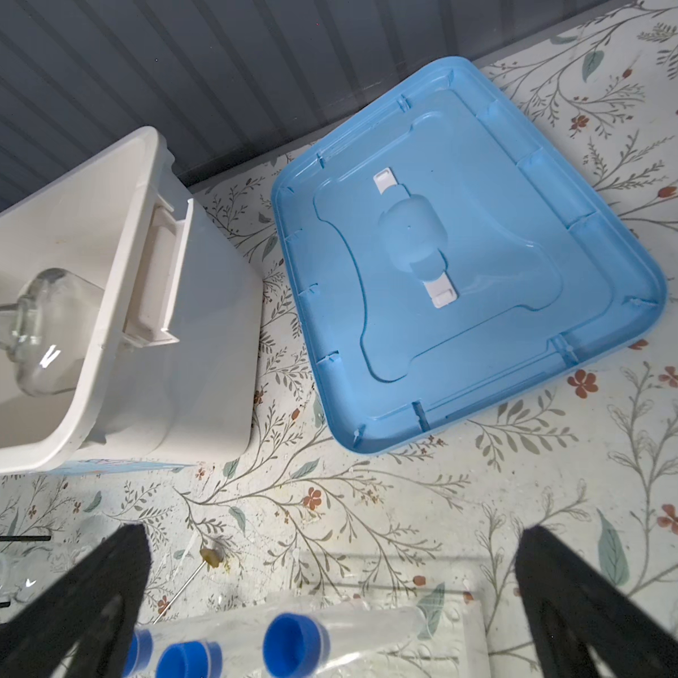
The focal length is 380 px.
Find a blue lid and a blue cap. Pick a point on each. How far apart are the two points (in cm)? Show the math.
Blue lid: pixel (472, 276), depth: about 30.4 cm
Blue cap: pixel (294, 639), depth: about 11.9 cm
Gap in the image plane: about 17.9 cm
Depth gap = 30.4 - 11.9 = 18.5 cm
Total distance = sqrt(gap in the image plane^2 + depth gap^2) = sqrt(17.9^2 + 18.5^2) = 25.7 cm
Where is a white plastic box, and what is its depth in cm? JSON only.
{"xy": [159, 403], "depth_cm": 24.5}
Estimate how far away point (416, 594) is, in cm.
24.5
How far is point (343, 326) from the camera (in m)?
0.343
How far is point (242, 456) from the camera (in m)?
0.347
